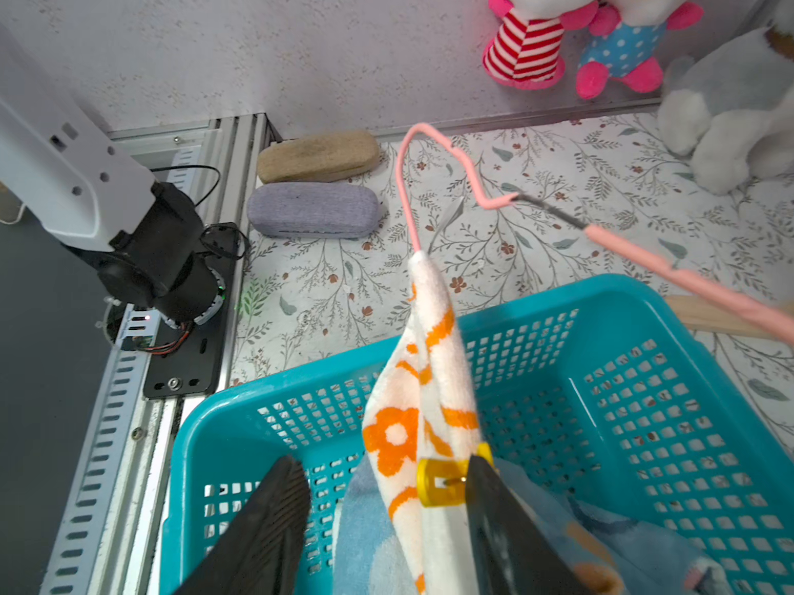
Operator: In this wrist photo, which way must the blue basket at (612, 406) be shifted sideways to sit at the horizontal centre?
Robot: left
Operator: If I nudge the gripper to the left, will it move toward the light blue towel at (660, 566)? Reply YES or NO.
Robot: NO
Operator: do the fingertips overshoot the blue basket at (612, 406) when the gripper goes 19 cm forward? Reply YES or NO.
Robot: YES
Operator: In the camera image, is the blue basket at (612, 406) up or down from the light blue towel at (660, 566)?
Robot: up
